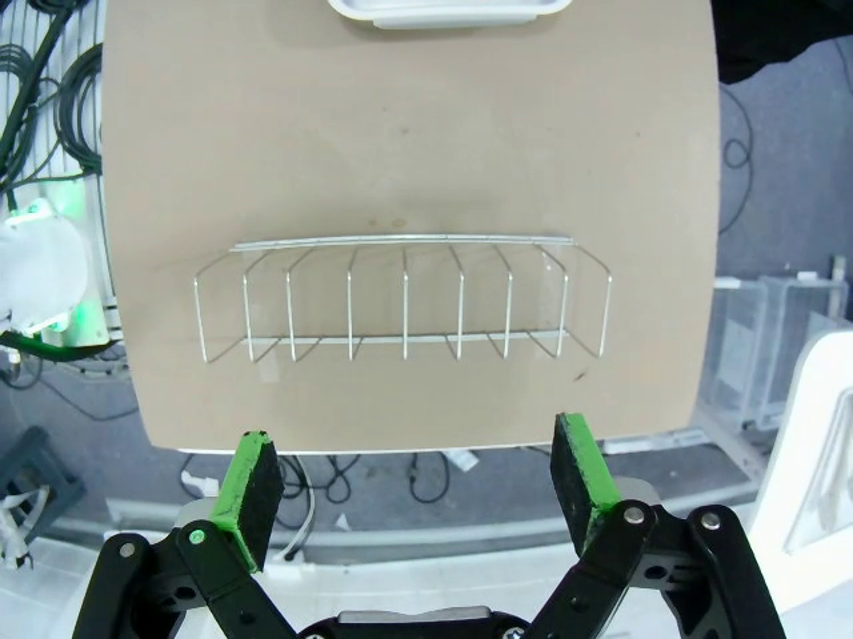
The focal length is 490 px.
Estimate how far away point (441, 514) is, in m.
1.58
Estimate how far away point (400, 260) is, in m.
0.41
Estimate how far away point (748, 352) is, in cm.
130.8
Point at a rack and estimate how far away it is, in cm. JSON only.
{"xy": [409, 292], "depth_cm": 42.5}
